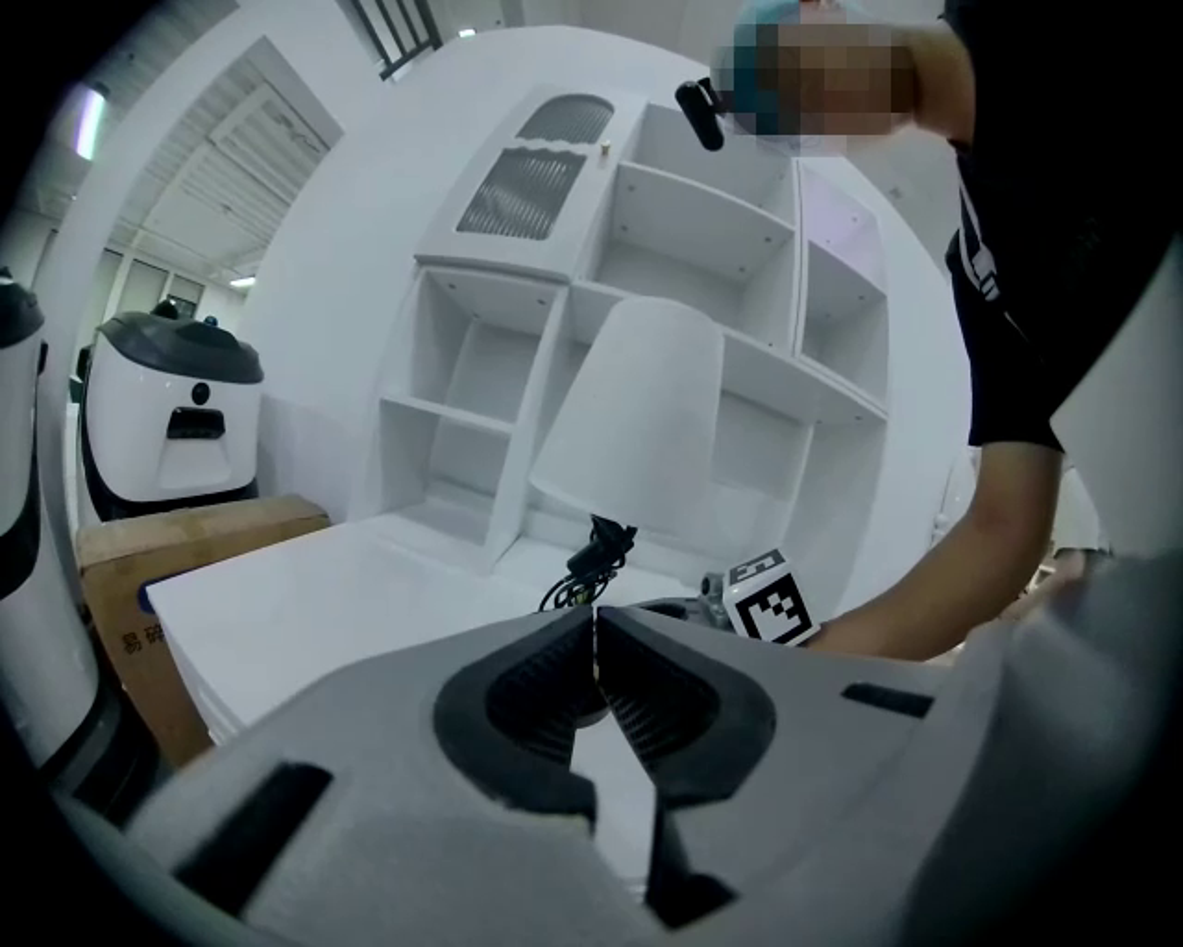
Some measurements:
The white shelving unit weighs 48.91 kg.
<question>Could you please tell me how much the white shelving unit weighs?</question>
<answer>The white shelving unit weighs 48.91 kg.</answer>
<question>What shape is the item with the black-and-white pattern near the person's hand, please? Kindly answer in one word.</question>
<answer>Cube</answer>
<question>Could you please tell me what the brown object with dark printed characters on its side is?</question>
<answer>It is a cardboard box.</answer>
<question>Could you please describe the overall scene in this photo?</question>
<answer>A gripper points towards a white surface in an indoor space, with empty white shelving and a pale lamp-like object behind it. A person in dark clothing, whose face is pixelated, reaches in from the right. On the left are a cardboard box and rounded white machines with dark tops.</answer>
<question>Would a ruler show the shade at (649, 415) as wider than 7 centimetres?</question>
<answer>Yes.</answer>
